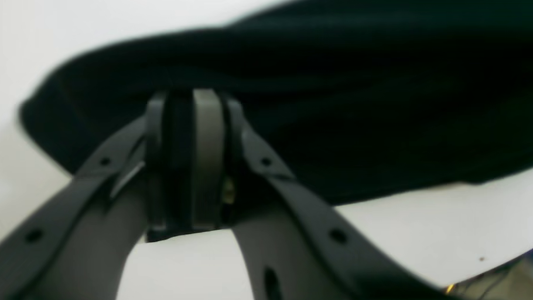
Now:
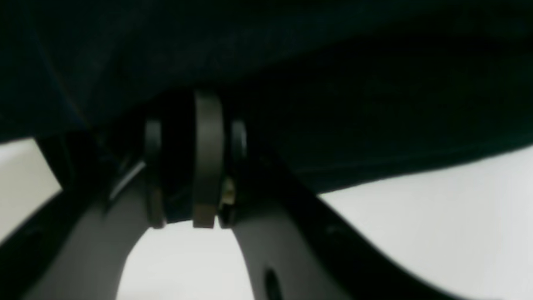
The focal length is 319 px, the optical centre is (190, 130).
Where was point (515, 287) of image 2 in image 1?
[435, 232]
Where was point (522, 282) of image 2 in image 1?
[440, 227]
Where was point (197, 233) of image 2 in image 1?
hidden
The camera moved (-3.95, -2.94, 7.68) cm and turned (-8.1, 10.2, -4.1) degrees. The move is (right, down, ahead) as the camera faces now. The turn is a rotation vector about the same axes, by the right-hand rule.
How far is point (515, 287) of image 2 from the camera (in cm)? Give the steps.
In image 1: (435, 232)
Lens distortion: too large to triangulate
Estimated depth ≈ 13.8 cm
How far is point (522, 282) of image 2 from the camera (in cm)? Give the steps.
In image 1: (440, 227)
Lens distortion: too large to triangulate
Estimated depth ≈ 13.8 cm
